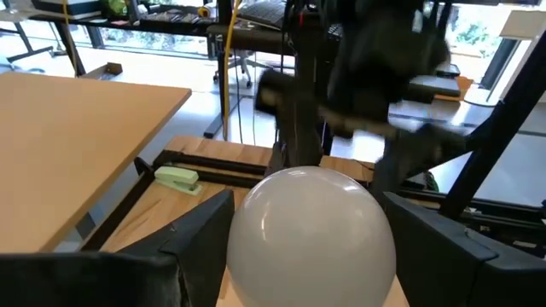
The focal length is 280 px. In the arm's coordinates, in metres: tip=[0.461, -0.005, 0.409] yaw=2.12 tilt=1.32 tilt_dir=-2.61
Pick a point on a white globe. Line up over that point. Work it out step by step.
White globe: pixel (311, 234)
Spot straight below the gripper: (300, 203)
Offset right in the picture: about 0.000 m
Offset up in the picture: about -0.026 m
Picture right, in the arm's axes = (cos(yaw), sin(yaw)) = (cos(2.12), sin(2.12)) = (-0.522, 0.853)
Picture up, in the arm's axes = (-sin(yaw), cos(yaw)) = (-0.853, -0.522)
Move = offset right * picture right + offset up * picture up = 0.000 * (-0.522, 0.853) + (-0.026) * (-0.853, -0.522) = (0.022, 0.014) m
New position = tip + move = (0.461, -0.005) + (0.022, 0.014) = (0.483, 0.009) m
Distance to move = sqrt(0.022^2 + 0.014^2) = 0.026 m
Lined up before the move (within 0.02 m)? 0.026 >= 0.02, so no
